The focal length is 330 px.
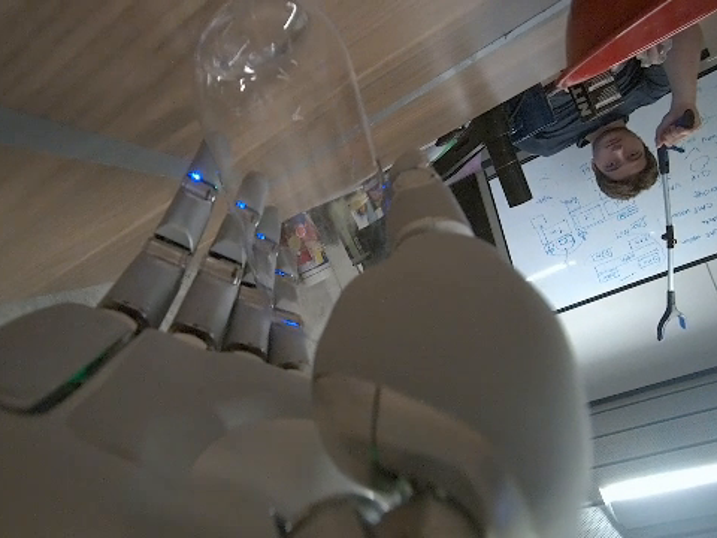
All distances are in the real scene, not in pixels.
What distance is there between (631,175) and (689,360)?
1.267 meters

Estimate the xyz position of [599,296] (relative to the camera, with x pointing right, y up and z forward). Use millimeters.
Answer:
(1237, -138, 1959)

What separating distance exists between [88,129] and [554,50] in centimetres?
43.5

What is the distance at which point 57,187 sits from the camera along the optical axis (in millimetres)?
144

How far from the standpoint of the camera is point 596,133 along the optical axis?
5.327 feet

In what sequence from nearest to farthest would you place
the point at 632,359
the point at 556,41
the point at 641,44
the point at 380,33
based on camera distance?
the point at 380,33 → the point at 641,44 → the point at 556,41 → the point at 632,359

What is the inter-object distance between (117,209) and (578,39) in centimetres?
28.3

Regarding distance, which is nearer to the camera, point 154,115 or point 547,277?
point 154,115

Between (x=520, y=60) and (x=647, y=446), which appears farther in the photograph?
(x=647, y=446)

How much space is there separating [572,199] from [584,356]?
0.923 meters

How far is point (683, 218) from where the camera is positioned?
1880 millimetres

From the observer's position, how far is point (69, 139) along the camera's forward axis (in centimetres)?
12.1

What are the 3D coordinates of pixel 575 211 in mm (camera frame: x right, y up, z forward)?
(1092, 270, 1912)

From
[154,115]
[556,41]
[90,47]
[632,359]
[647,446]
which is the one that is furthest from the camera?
[632,359]

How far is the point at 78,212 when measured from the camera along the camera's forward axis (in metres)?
0.177

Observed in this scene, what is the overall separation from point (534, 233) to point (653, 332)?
0.924m

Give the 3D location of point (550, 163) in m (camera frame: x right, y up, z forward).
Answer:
(0.960, 0.497, 1.893)

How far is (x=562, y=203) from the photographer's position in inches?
75.24

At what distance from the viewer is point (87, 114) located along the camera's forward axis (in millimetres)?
115

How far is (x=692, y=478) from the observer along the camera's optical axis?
60.41 inches

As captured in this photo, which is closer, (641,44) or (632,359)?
(641,44)

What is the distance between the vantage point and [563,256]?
1.947 metres

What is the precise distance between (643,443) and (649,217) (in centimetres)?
103.9
